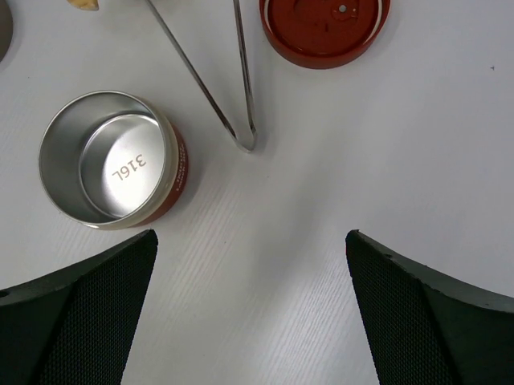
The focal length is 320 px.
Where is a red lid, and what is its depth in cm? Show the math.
Pixel: (318, 34)
Edges: (266, 34), (377, 34)
Apparent size = 377 - 266 = 111 px
Real size ≈ 10.1 cm
Distance = focal length · real size / apparent size = 320 · 10.1 / 111 = 29.1 cm
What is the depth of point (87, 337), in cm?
9.0
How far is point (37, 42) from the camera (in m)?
0.325
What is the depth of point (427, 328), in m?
0.081
